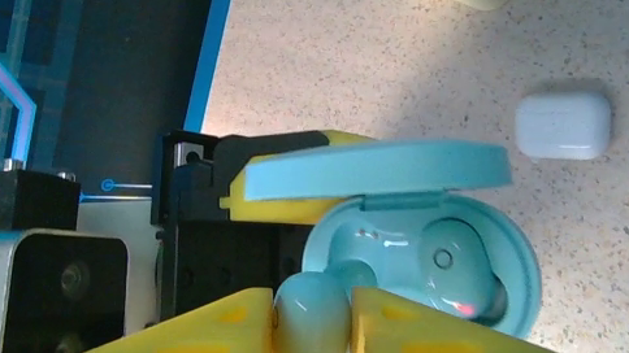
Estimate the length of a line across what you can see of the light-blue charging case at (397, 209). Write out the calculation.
Actual size ~ 6.5 cm
Edge pixels: (246, 167), (532, 248)
Size in the image = sqrt((532 - 246)**2 + (248 - 167)**2) = 297 px
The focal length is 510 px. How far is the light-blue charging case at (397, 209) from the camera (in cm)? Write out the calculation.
Depth = focal length * actual size / size in the image = 510 * 6.5 / 297 = 11.2 cm
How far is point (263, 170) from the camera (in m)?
0.110
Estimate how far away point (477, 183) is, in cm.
9.4
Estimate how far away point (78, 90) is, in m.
0.663
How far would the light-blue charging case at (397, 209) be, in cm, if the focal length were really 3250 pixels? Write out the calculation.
Depth = focal length * actual size / size in the image = 3250 * 6.5 / 297 = 71.1 cm
